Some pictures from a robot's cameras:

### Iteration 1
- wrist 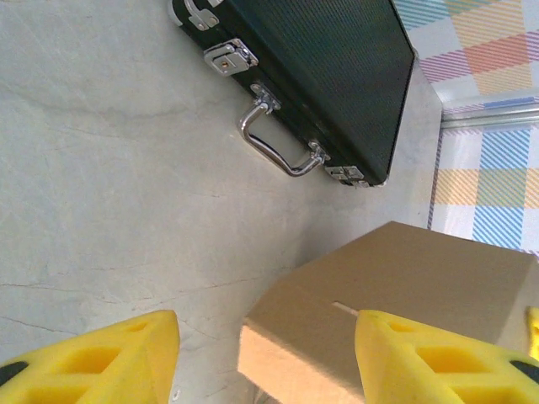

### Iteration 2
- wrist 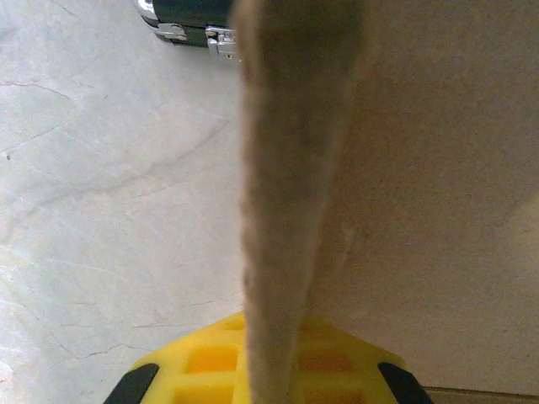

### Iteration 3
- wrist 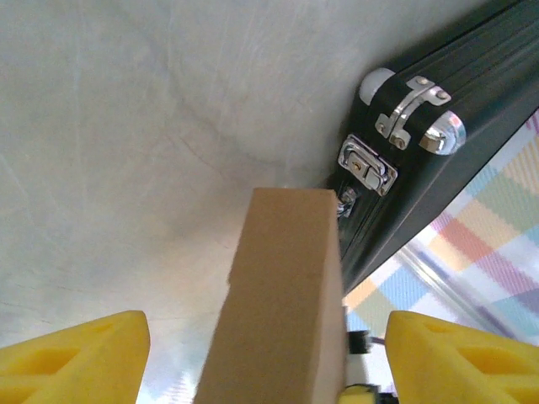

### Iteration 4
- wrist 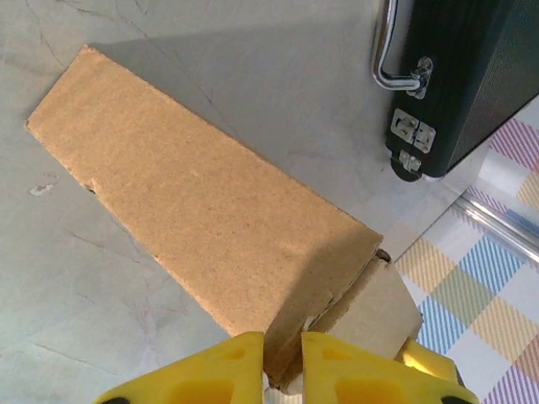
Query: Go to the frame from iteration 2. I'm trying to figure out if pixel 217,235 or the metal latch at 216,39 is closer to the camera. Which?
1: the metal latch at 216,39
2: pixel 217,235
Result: 1
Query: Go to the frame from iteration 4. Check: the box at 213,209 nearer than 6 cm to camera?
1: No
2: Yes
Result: 1
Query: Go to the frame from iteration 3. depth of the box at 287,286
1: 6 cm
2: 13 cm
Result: 2
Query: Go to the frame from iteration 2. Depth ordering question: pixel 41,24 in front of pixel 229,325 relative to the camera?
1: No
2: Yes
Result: 1
